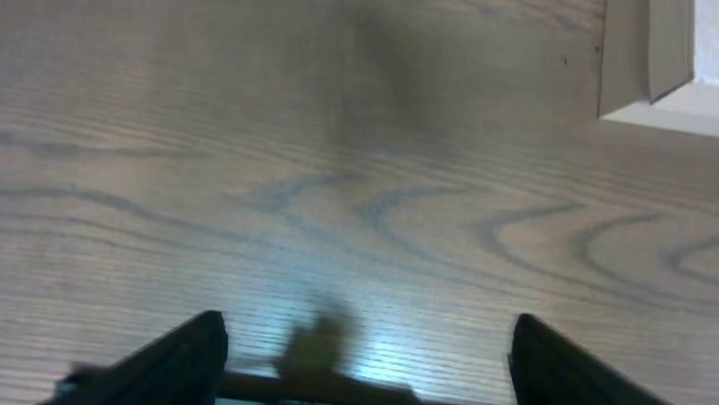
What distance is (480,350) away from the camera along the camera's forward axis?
343mm

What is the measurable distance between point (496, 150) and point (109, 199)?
365mm

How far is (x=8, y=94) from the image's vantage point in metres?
0.35

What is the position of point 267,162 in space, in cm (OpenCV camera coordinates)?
(-8.6, -3.7, 35.1)

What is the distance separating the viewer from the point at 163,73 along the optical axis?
35.5cm

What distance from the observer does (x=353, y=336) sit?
340 mm

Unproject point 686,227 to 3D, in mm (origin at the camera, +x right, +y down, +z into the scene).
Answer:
(324, 24, 361)

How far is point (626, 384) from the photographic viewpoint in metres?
0.06

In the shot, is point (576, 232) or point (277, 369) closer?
point (277, 369)

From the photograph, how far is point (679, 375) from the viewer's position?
0.35 metres

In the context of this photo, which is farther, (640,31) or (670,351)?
(670,351)

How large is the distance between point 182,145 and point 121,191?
6.9cm

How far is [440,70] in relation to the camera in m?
0.36

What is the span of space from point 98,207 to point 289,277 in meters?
0.19

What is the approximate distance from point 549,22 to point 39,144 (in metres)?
0.51

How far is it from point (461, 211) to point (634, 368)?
0.727ft

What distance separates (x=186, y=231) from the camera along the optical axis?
0.34 m

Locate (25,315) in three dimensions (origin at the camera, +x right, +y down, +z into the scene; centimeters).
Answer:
(-29.4, 10.0, 33.1)

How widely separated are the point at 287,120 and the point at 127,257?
191 millimetres

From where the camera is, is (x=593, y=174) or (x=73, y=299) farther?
(x=593, y=174)

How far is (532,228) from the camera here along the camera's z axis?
0.35 m
